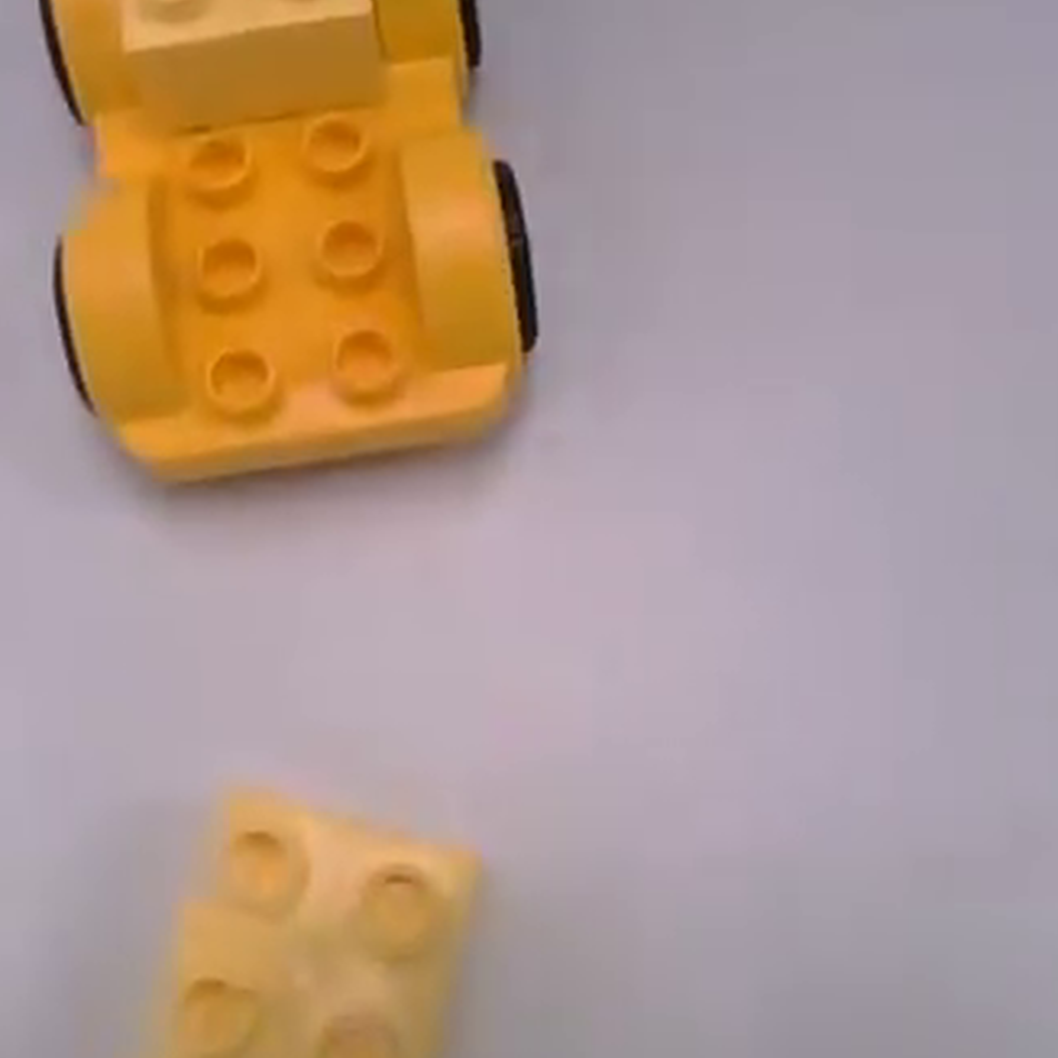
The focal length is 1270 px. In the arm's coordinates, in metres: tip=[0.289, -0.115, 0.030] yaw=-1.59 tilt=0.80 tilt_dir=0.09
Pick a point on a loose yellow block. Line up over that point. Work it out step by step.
Loose yellow block: at (292, 1036)
Spot straight below the gripper: (530, 952)
Gap right in the image: about -0.025 m
Gap up in the image: about -0.008 m
Image right, in the arm's axes = (cos(yaw), sin(yaw)) = (cos(-1.59), sin(-1.59)) = (-0.019, -1.000)
Image up, in the arm's axes = (-sin(yaw), cos(yaw)) = (1.000, -0.019)
Move = gap right * image right + gap up * image up = -0.025 * (-0.019, -1.000) + (-0.008) * (1.000, -0.019) = (-0.008, 0.025) m
New position = tip + move = (0.289, -0.115) + (-0.008, 0.025) = (0.281, -0.090) m
Distance to move = sqrt((-0.008)^2 + 0.025^2) = 0.026 m
Lined up before the move (within 0.02 m)? 0.026 >= 0.02, so no
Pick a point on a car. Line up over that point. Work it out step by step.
Car: at (457, 241)
Spot straight below the gripper: (530, 952)
Gap right in the image: about -0.006 m
Gap up in the image: about 0.082 m
Image right, in the arm's axes = (cos(yaw), sin(yaw)) = (cos(-1.59), sin(-1.59)) = (-0.019, -1.000)
Image up, in the arm's axes = (-sin(yaw), cos(yaw)) = (1.000, -0.019)
Move = gap right * image right + gap up * image up = -0.006 * (-0.019, -1.000) + 0.082 * (1.000, -0.019) = (0.082, 0.004) m
New position = tip + move = (0.289, -0.115) + (0.082, 0.004) = (0.371, -0.111) m
Distance to move = sqrt(0.082^2 + 0.004^2) = 0.082 m
Lined up before the move (within 0.02 m)? 0.082 >= 0.02, so no
